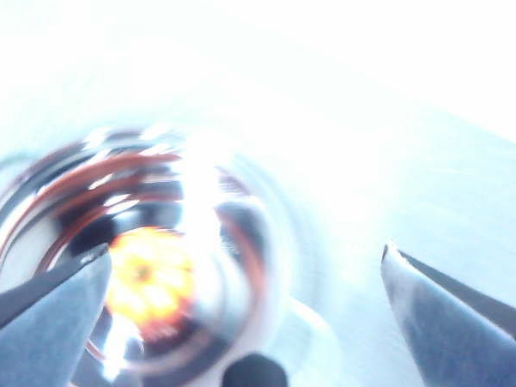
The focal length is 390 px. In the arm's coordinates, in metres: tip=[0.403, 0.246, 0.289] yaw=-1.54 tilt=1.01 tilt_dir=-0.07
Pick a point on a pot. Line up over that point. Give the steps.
Pot: pixel (18, 224)
Spot straight below the gripper: (196, 383)
Gap right in the picture ≈ -0.152 m
Gap up in the picture ≈ 0.091 m
Picture right, in the arm's axes = (cos(yaw), sin(yaw)) = (cos(-1.54), sin(-1.54)) = (0.031, -1.000)
Picture up, in the arm's axes = (-sin(yaw), cos(yaw)) = (1.000, 0.031)
Move = gap right × picture right + gap up × picture up = -0.152 × (0.031, -1.000) + 0.091 × (1.000, 0.031) = (0.086, 0.155) m
Goal = tip + move = (0.403, 0.246) + (0.086, 0.155) = (0.489, 0.401) m
Length of the move = √(0.086² + 0.155²) = 0.177 m
Already lined up (within 0.02 m)? 0.177 ≥ 0.02, so no
